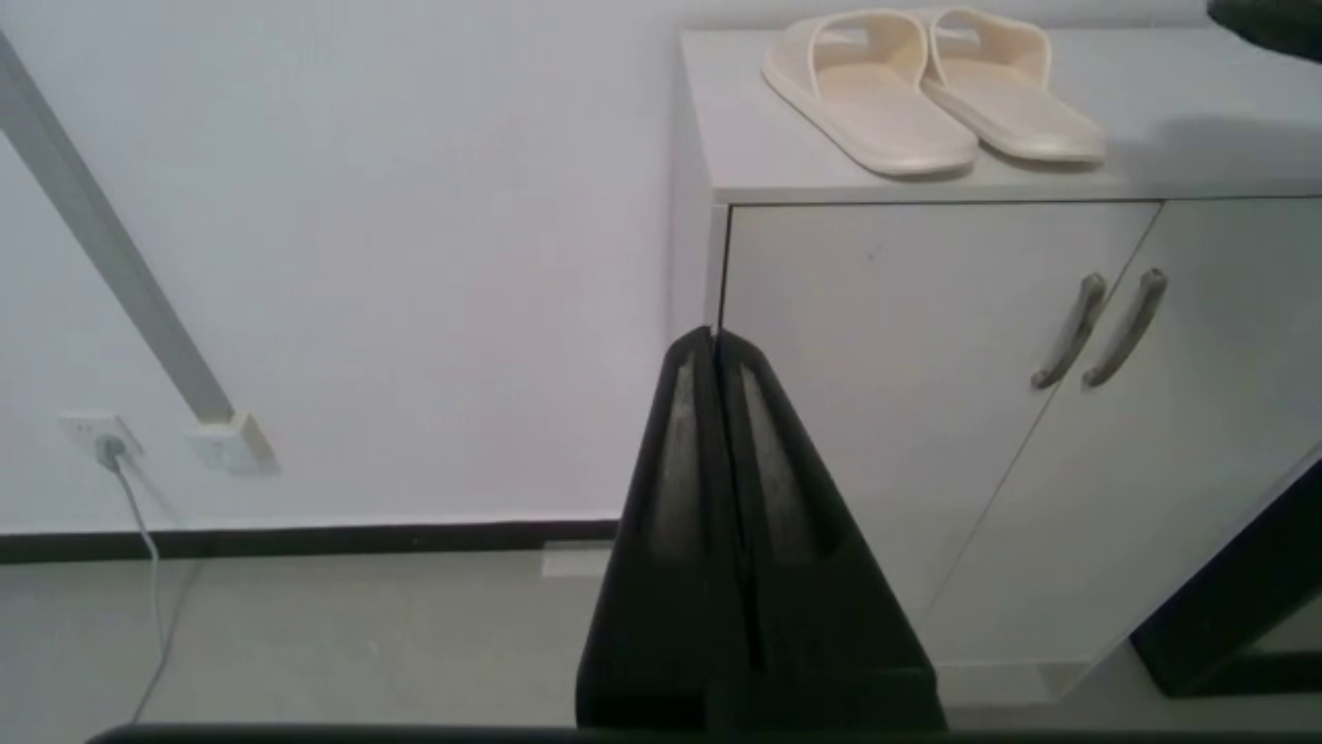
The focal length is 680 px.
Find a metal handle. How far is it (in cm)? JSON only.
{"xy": [1153, 280], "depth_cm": 35.5}
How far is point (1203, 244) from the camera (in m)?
0.348
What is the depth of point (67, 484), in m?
0.803
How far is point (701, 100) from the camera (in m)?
0.381
